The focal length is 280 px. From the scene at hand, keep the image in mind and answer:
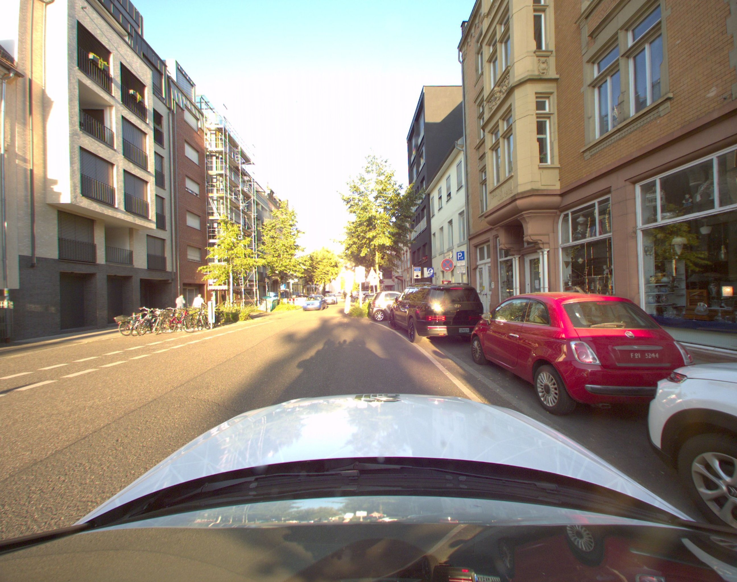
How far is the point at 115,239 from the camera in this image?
54.3 feet

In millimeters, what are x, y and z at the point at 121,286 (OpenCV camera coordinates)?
(-15019, -180, 16429)

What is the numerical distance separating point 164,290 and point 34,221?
8969 millimetres

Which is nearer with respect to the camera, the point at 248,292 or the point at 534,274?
the point at 534,274

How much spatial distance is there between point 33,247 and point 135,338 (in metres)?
5.81

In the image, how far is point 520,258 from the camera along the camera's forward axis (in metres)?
10.9

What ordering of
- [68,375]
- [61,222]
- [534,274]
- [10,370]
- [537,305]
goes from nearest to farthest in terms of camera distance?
1. [537,305]
2. [68,375]
3. [10,370]
4. [534,274]
5. [61,222]

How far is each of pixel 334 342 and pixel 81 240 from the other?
48.9ft

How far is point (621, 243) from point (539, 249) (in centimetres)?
264

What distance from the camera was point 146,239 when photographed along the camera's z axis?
17.8 m

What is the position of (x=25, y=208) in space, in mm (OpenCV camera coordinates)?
(-14253, -3281, 11286)

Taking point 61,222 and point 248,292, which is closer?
point 61,222

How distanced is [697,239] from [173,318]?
18567 millimetres

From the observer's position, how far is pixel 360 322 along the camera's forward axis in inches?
520

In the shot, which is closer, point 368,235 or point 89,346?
point 89,346

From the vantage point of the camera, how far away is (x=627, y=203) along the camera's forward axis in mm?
6709

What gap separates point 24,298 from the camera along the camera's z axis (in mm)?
11148

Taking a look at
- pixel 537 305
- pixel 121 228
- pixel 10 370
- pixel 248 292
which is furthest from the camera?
pixel 248 292

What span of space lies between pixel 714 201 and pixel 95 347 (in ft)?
54.8

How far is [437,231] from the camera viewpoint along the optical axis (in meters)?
22.7

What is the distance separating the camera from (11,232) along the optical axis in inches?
424

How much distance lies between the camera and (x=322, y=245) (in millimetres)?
74040

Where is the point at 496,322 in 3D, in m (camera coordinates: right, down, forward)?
(2.19, 0.58, 4.93)
